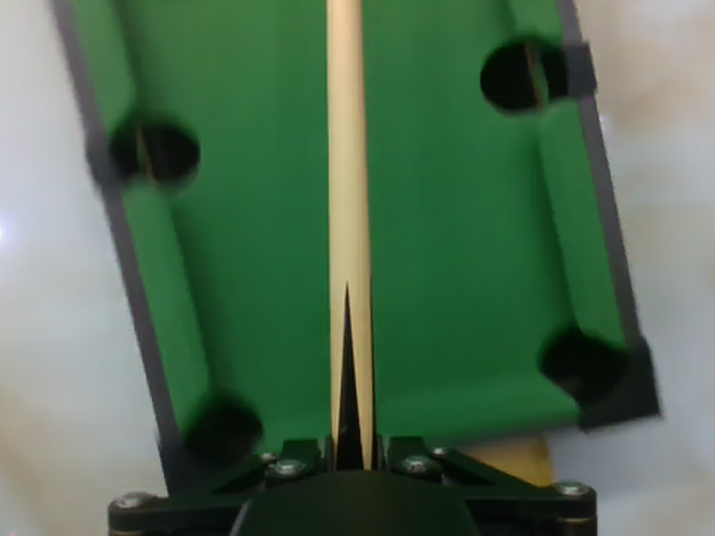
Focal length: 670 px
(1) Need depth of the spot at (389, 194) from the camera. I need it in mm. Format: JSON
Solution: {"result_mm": 328}
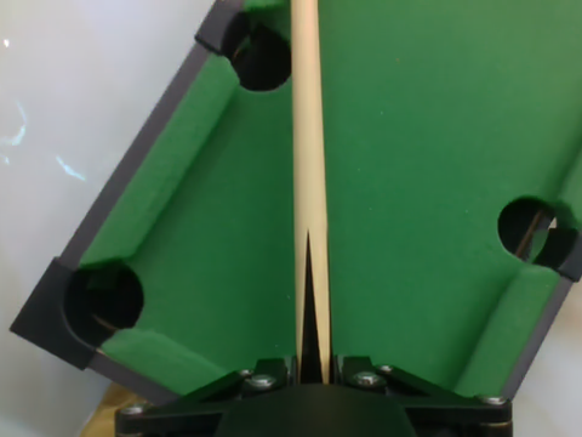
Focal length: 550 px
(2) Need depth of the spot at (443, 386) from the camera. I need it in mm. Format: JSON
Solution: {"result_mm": 287}
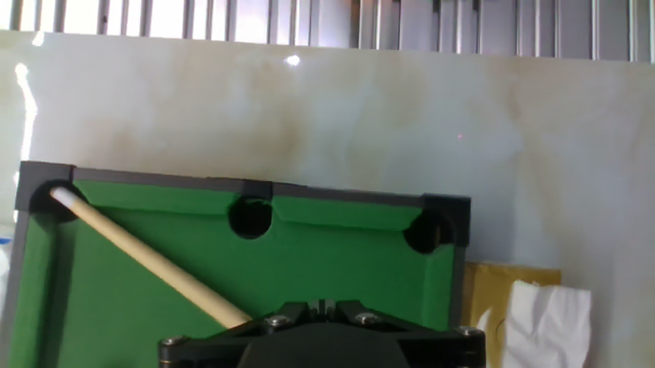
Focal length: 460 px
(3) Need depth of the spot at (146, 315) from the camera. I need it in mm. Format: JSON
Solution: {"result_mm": 366}
